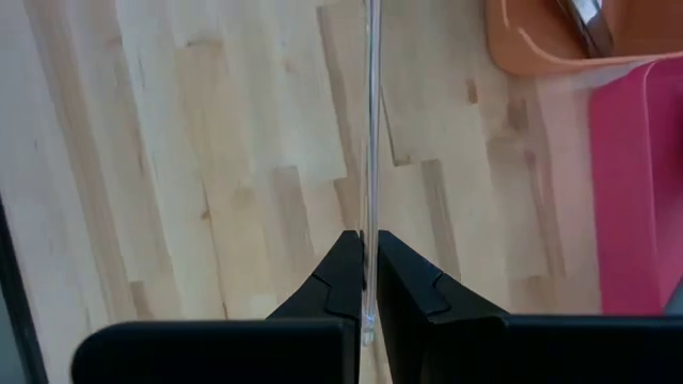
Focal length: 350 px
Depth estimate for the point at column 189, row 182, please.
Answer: Estimated at 31.9 centimetres.
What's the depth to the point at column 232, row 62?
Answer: Roughly 31.3 centimetres from the viewpoint.
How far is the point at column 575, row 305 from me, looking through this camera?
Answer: 33.2 centimetres from the camera.
